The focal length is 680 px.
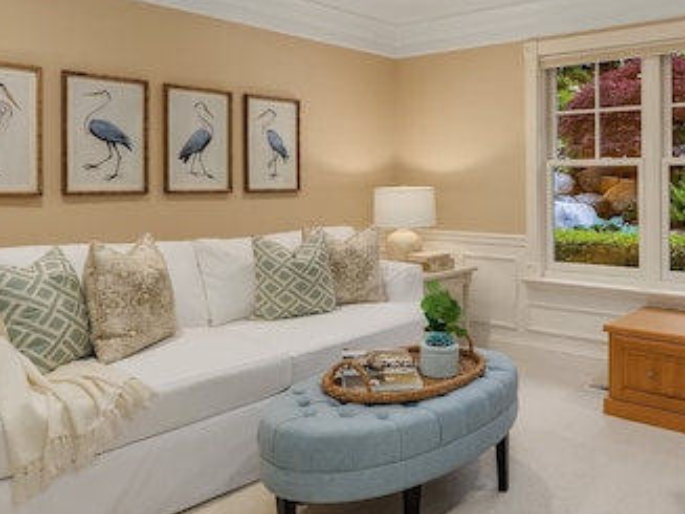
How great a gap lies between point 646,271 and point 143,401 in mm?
2948

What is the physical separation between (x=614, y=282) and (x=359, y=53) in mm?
2414

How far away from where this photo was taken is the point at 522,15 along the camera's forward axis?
169 inches

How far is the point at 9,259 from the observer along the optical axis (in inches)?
124

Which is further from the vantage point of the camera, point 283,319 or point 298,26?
point 298,26

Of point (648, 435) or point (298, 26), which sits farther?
point (298, 26)

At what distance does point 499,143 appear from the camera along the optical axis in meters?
4.57

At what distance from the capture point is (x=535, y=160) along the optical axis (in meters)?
4.37

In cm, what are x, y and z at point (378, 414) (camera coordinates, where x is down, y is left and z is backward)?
(54, -13, -237)

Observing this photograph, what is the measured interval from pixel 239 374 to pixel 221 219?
154cm

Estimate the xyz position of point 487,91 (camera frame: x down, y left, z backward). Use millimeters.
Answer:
(-1154, -1011, -4604)

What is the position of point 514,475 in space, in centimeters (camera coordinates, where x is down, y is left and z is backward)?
(93, -74, -288)

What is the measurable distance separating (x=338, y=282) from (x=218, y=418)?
131 centimetres

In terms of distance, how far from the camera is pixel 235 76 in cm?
422

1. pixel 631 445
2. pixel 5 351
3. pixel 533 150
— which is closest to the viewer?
pixel 5 351

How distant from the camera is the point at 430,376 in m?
2.64

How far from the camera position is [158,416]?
2.67 metres

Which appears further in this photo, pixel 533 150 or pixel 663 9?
pixel 533 150

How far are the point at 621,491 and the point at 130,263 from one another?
89.8 inches

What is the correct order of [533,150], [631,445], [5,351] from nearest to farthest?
[5,351], [631,445], [533,150]

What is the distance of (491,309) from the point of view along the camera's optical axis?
4758 mm

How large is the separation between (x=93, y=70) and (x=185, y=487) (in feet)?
7.01

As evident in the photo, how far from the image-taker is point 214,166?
415 centimetres
